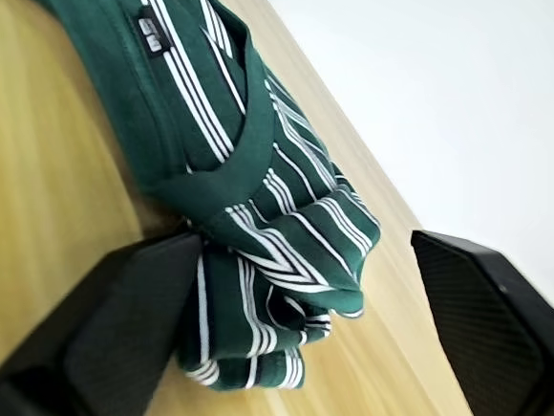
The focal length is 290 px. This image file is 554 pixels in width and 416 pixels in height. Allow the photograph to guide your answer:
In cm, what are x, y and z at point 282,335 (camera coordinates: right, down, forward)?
(0.2, 4.6, 10.4)

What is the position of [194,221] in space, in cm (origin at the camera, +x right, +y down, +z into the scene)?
(-3.3, 0.5, 11.6)

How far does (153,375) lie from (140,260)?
0.032 meters

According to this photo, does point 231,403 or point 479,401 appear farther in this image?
point 231,403

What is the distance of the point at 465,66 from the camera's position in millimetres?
545

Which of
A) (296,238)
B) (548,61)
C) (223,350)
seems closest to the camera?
(223,350)

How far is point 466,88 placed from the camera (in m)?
0.551

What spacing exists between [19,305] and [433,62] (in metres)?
0.689

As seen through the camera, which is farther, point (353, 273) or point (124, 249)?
point (353, 273)

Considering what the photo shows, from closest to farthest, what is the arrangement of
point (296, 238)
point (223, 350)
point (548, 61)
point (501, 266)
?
point (501, 266) → point (223, 350) → point (296, 238) → point (548, 61)

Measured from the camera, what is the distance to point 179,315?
0.280 ft

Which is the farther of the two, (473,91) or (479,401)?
(473,91)

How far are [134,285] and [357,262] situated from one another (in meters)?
0.111

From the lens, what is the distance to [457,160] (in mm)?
580

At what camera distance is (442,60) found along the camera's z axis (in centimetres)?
56.1

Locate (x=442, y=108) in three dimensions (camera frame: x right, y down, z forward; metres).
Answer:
(0.327, -0.196, 0.575)

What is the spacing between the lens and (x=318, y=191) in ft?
0.560

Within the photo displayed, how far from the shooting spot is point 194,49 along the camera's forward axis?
0.157 m

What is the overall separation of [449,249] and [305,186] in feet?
0.322

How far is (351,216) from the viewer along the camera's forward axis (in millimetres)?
158

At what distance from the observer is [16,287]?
0.090 m

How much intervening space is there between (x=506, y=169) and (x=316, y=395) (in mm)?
597

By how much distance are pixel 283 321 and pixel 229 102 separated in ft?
0.359
